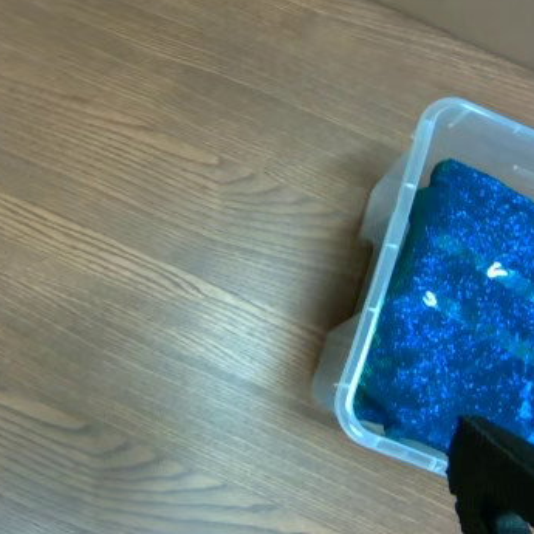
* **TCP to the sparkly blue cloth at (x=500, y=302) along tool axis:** 24.7 cm.
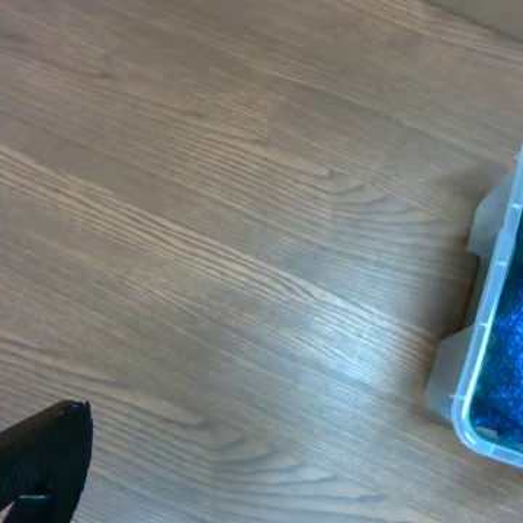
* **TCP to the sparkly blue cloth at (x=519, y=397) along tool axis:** 20.6 cm.
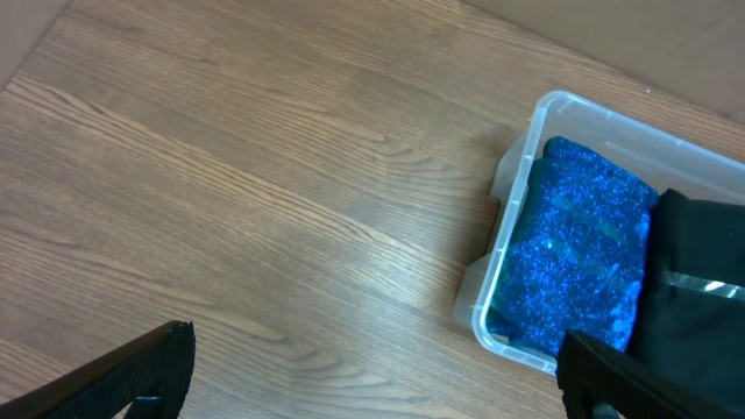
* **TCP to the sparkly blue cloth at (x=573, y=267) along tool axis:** 23.3 cm.
